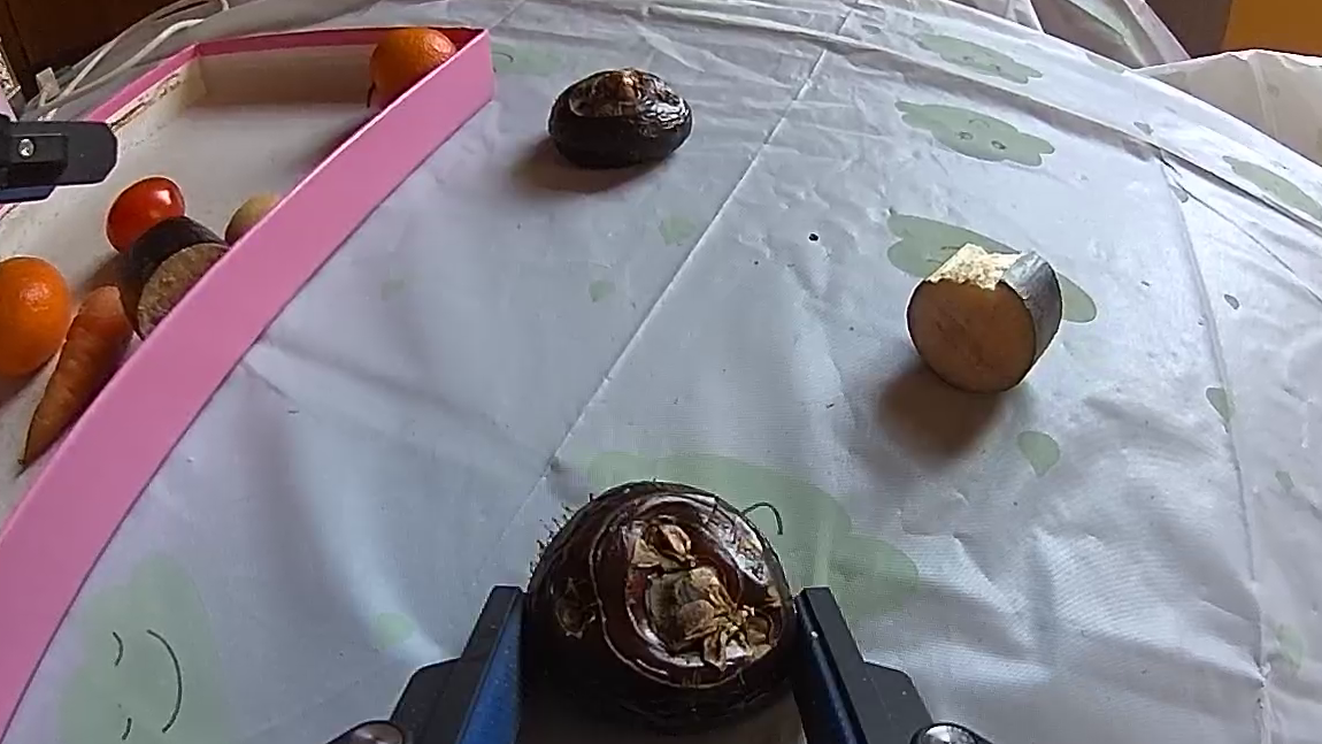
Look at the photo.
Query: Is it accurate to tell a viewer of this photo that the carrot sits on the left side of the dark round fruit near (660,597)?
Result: yes
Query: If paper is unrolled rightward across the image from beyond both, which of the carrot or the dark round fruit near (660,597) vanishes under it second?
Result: the dark round fruit
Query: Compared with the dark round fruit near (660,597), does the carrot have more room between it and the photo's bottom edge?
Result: yes
